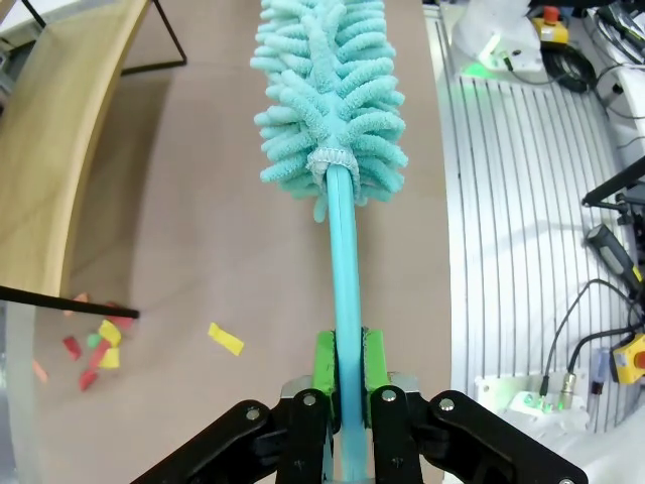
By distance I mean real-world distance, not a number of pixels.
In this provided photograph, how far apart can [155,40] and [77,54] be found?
9.23 inches

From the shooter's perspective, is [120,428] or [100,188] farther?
[100,188]

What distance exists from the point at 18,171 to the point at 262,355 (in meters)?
0.365

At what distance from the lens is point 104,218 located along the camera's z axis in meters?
0.458

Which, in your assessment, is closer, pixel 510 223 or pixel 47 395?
pixel 47 395

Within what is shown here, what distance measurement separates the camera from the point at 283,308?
0.430 m

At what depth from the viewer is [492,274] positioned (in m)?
0.580

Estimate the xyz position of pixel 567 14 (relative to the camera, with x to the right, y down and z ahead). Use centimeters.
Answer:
(60.0, -58.0, 62.8)

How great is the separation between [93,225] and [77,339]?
0.542ft

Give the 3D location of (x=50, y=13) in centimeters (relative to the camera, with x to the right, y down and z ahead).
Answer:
(-43.2, -36.7, 36.3)

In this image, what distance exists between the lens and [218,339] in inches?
16.55

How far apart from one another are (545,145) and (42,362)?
0.980 meters

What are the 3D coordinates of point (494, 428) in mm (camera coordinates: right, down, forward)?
(44, 47, 81)

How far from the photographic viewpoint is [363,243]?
44.8 cm

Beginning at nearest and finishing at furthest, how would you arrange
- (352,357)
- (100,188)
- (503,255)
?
(352,357) → (100,188) → (503,255)

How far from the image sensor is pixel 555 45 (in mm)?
655

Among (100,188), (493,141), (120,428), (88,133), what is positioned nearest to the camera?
(88,133)

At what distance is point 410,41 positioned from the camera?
1.731 feet

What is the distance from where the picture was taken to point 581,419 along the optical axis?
0.432m

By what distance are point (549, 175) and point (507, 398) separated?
1.409 ft

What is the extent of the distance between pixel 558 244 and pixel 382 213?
1.273 feet

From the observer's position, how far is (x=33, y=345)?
41.4 centimetres

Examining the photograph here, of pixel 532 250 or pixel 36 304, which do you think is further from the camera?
pixel 532 250
